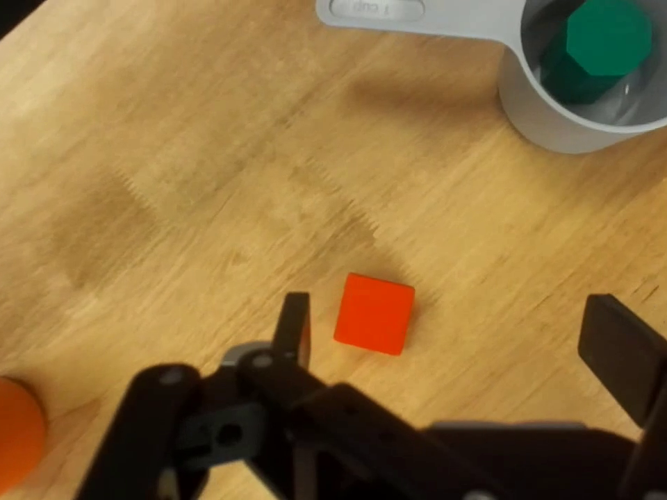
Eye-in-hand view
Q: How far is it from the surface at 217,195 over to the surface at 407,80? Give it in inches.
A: approx. 5 inches
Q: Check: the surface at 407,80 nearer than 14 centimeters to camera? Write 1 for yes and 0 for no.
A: 0
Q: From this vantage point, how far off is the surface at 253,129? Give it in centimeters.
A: approx. 28 centimeters
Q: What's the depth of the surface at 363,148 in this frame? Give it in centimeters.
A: approx. 27 centimeters
